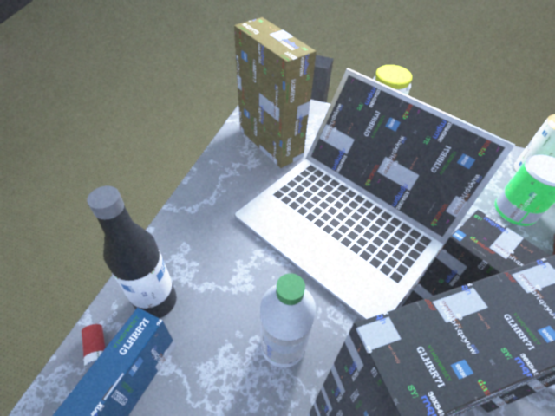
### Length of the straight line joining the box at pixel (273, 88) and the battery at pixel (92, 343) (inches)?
18.4 in

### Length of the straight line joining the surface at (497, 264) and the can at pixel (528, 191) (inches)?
13.4 in

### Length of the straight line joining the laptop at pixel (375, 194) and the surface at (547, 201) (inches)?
10.8 in

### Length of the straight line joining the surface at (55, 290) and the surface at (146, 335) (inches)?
46.9 in

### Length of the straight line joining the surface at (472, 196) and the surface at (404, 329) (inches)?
17.3 in

